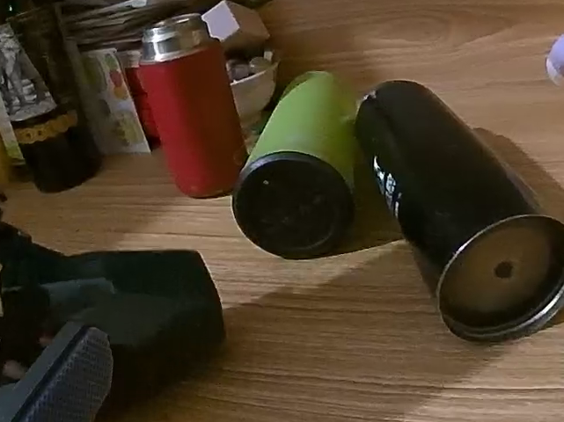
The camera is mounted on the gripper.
Moving the red flask over to the dark wine bottle requires a horizontal shift in the frame to the left.
Sliding the red flask over to the dark wine bottle would move it in the image in this vertical direction: up.
